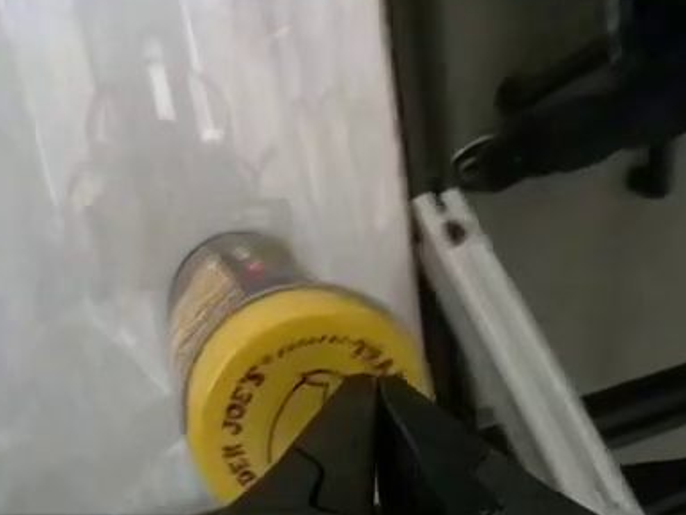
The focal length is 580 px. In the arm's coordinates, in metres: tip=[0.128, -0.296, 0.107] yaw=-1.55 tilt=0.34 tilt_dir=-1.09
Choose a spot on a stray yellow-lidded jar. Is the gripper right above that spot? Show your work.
Stray yellow-lidded jar: pixel (284, 379)
Where the gripper would land: (251, 289)
Gap right in the image ≈ -0.014 m (measured in the arm's xy plane; from this camera angle, the point appears right of the landing spot)
Gap up in the image ≈ 0.000 m
Image right, in the arm's axes = (cos(yaw), sin(yaw)) = (cos(-1.55), sin(-1.55)) = (0.021, -1.000)
Image up, in the arm's axes = (-sin(yaw), cos(yaw)) = (1.000, 0.021)
Move = gap right × image right + gap up × image up = -0.014 × (0.021, -1.000) + 0.000 × (1.000, 0.021) = (0.000, 0.014) m
Goal = tip + move = (0.128, -0.296) + (0.000, 0.014) = (0.128, -0.282) m
Length of the move = √(0.000² + 0.014²) = 0.014 m
Lined up (within 0.02 m)? 0.014 < 0.02, so yes
